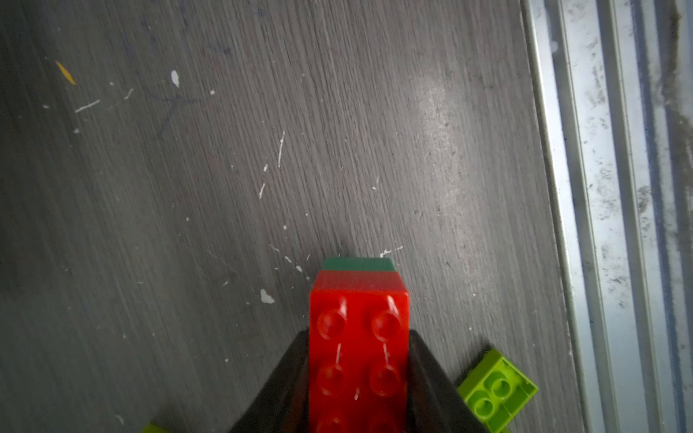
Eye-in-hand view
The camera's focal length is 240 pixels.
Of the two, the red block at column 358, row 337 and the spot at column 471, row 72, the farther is the spot at column 471, row 72.
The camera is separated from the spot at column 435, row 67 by 14.7 centimetres.
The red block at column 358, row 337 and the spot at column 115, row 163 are 18.0 centimetres apart.
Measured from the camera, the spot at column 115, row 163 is 15.0 centimetres away.
